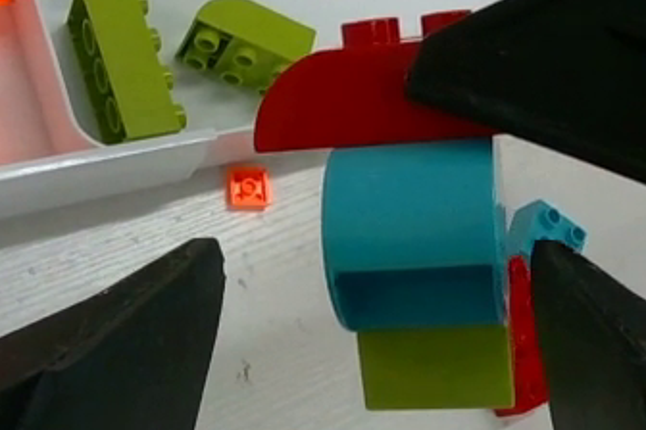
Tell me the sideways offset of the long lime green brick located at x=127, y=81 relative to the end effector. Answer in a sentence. The arm's lateral step to align the jaws with the long lime green brick located at x=127, y=81 is 9 cm left.
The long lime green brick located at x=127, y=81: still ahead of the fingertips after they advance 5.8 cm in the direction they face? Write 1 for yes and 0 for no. 1
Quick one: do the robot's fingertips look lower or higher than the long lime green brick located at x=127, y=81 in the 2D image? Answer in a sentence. The robot's fingertips are lower in the 2D image.
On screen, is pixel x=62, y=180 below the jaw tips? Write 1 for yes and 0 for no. 0.
